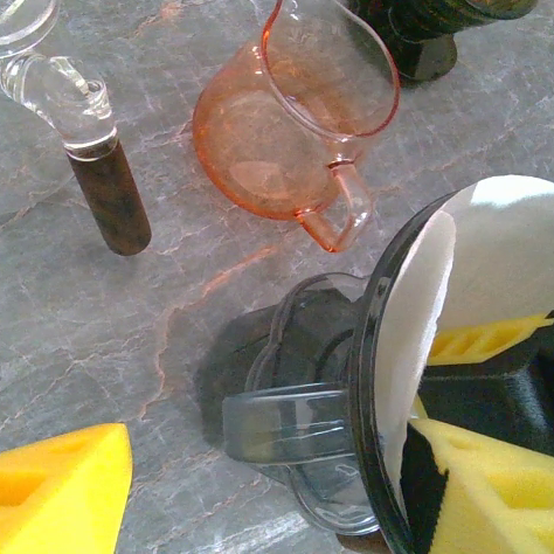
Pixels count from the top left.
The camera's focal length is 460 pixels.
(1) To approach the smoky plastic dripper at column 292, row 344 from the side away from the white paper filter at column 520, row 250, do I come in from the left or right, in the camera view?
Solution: Left
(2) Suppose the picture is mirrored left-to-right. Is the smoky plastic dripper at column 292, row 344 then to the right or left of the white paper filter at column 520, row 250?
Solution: Right
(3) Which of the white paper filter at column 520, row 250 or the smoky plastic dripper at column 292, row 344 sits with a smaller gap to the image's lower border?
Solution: The smoky plastic dripper
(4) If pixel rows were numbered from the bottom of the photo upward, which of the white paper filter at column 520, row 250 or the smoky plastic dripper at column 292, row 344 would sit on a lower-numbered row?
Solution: The smoky plastic dripper
